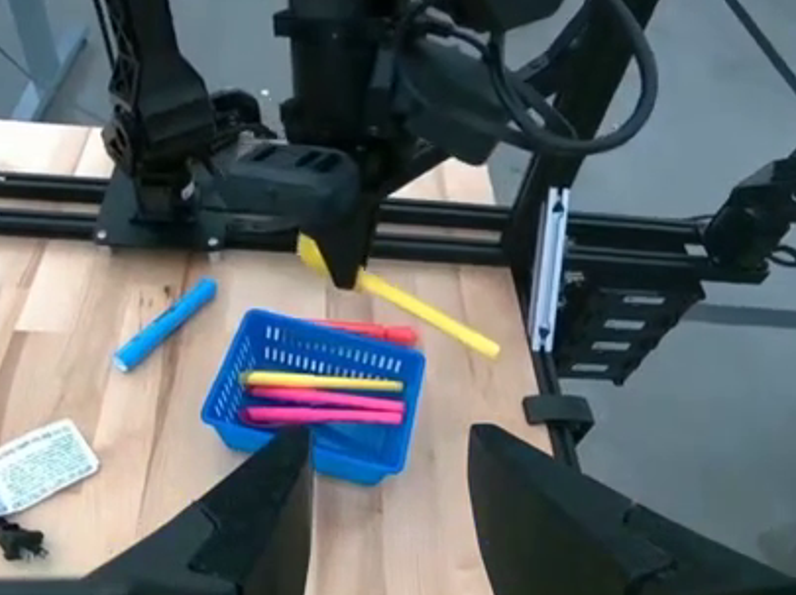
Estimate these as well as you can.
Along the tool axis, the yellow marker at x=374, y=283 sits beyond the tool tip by 13 inches.
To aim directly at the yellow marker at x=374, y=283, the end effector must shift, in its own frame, down.
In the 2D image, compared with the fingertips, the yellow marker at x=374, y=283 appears higher.
